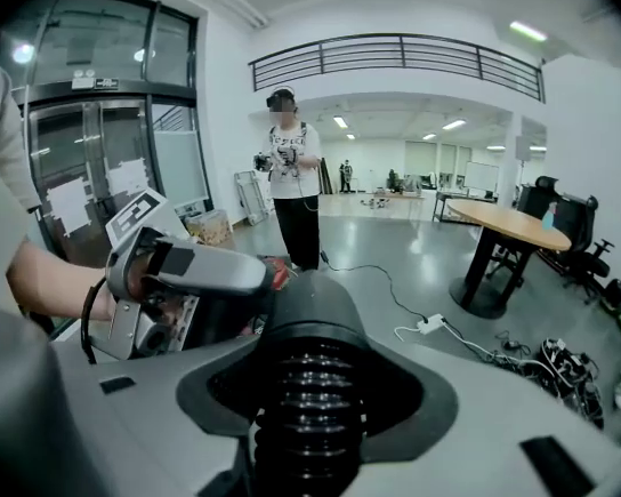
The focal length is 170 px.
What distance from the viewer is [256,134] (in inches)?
142.47

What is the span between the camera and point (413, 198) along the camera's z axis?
10.094 feet

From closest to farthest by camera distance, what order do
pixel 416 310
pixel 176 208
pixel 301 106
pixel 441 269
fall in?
pixel 416 310 → pixel 441 269 → pixel 176 208 → pixel 301 106

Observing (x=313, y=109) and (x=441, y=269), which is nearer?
(x=441, y=269)

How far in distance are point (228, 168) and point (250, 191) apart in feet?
2.282

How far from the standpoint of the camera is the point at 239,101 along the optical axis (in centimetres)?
286.5

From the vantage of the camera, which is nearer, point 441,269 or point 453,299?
point 453,299

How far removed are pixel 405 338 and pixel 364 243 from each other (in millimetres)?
1574

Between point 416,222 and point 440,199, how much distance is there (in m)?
0.775

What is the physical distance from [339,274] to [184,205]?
2882 millimetres

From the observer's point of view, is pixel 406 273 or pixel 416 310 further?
pixel 406 273

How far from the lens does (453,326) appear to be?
3.293 ft

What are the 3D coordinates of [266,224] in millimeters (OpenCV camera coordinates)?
(-953, -522, 3670)

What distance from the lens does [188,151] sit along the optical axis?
249.8 cm

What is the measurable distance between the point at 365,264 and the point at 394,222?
1832 millimetres

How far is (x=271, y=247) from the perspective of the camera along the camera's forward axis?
101.65 inches

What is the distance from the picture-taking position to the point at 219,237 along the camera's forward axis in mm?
2882

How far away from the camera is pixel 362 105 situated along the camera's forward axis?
3148 millimetres

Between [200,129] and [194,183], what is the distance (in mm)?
1007

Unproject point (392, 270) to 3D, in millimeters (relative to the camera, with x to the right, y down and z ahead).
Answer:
(893, 236, 1770)

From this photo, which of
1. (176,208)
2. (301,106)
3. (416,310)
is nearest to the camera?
(416,310)

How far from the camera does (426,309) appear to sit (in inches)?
47.68

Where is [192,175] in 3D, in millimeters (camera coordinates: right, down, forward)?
(-2163, -1343, 2689)
